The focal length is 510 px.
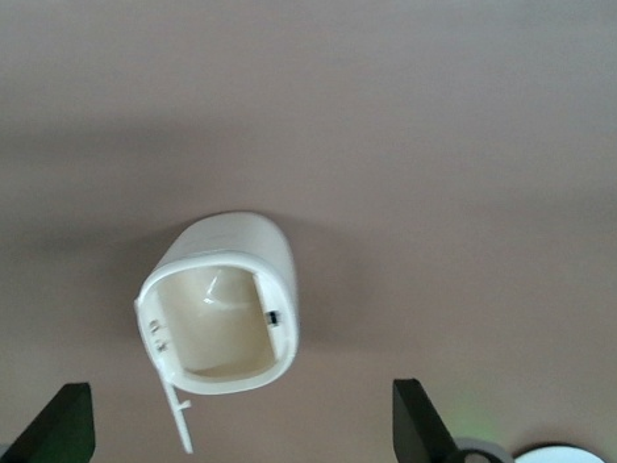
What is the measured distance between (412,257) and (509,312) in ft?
0.426

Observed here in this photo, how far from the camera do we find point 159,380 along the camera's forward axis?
0.614m

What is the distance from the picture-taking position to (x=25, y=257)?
55.1cm

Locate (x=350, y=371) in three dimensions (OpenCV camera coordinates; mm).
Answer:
(49, 164, 608)

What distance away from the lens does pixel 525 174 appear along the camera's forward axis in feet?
1.700

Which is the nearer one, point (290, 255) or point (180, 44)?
point (180, 44)

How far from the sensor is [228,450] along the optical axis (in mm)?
654

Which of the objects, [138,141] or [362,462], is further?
[362,462]

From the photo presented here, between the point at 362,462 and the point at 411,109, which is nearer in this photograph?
the point at 411,109

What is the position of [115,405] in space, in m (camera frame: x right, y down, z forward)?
(-0.241, 0.217, 0.629)

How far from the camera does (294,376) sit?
61.1cm

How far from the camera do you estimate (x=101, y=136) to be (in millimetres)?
501

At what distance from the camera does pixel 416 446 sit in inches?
4.57

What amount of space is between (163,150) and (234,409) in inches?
12.99

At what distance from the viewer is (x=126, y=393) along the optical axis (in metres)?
0.622

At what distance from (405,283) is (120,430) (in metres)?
0.405

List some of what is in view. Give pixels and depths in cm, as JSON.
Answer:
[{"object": "trash can", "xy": [234, 246], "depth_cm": 42.6}]

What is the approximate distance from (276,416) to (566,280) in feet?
1.206
